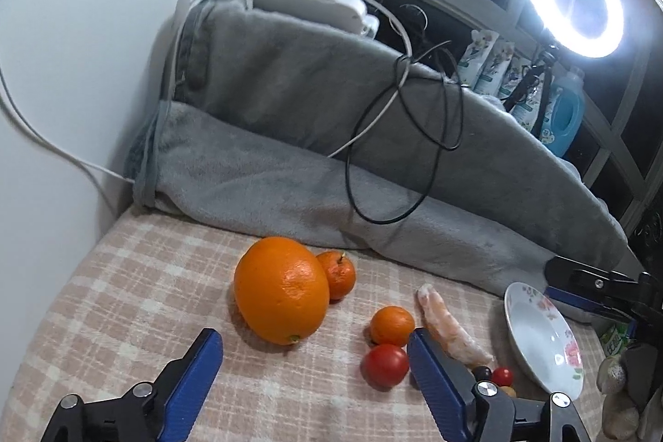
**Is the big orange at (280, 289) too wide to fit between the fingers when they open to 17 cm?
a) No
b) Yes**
a) No

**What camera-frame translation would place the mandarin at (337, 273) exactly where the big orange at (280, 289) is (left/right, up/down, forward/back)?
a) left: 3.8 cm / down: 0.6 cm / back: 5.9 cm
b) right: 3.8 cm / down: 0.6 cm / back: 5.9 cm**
a) left: 3.8 cm / down: 0.6 cm / back: 5.9 cm

